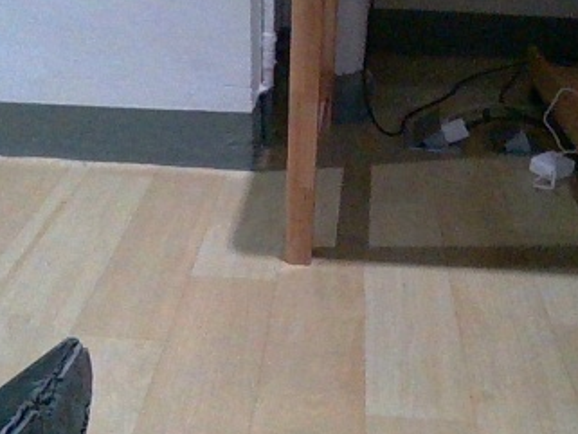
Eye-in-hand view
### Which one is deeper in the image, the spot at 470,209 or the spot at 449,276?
the spot at 470,209

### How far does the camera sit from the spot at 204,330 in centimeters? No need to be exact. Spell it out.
ninety-one centimetres

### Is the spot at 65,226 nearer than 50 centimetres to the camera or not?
no

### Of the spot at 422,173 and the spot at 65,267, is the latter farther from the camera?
no

